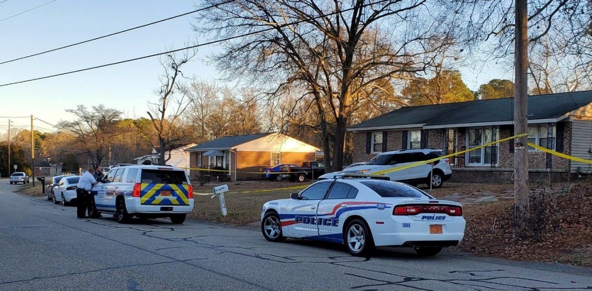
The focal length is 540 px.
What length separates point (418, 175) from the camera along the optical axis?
22.5m

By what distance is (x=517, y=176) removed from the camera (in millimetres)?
11312

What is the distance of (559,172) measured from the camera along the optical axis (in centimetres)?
2355

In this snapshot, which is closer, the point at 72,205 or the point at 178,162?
the point at 72,205

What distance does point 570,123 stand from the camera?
76.9 feet

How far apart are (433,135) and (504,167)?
4698 millimetres

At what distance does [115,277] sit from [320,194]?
497 cm

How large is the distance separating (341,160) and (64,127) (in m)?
44.8

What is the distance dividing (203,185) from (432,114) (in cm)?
1729

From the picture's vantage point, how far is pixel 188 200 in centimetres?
1622

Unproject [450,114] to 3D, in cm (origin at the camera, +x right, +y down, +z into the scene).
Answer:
(861, -174, 2994)

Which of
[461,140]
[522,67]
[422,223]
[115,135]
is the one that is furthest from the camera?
[115,135]

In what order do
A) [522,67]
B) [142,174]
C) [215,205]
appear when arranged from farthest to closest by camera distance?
[215,205] → [142,174] → [522,67]

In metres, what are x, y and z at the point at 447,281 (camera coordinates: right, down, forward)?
(2.16, 1.95, 7.66)

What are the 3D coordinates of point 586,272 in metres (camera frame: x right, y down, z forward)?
(4.85, 2.12, 8.94)

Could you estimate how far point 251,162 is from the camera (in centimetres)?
4931

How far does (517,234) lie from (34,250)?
374 inches

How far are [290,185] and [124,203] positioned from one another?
16.4 m

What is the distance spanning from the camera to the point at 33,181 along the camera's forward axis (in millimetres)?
52594

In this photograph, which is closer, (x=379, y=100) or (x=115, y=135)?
(x=379, y=100)

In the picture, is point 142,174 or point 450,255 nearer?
point 450,255

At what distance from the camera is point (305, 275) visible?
7.84m

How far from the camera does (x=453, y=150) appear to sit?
1125 inches
